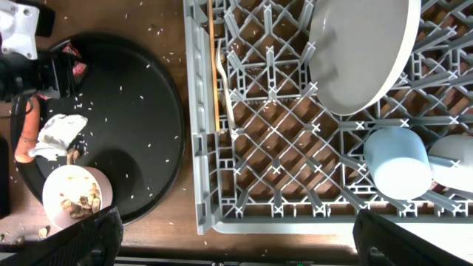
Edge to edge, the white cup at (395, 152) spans 7.3 cm.
